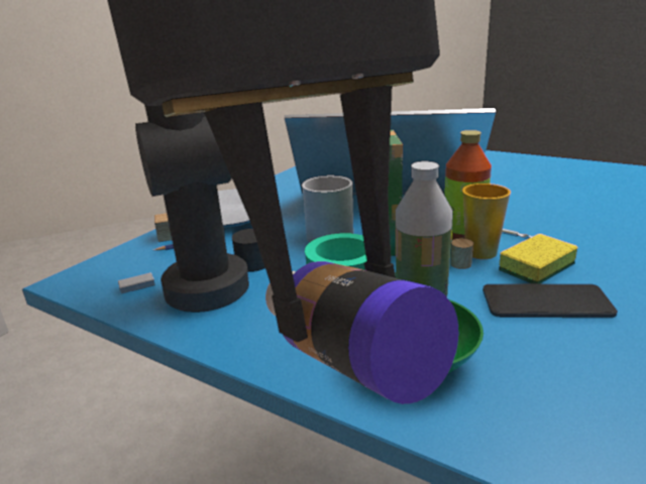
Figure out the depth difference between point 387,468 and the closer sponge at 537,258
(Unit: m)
0.847 m.

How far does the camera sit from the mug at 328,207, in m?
0.804 m.

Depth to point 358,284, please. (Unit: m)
0.235 m.

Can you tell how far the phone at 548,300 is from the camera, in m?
0.630 m.

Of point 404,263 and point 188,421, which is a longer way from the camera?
Point 188,421.

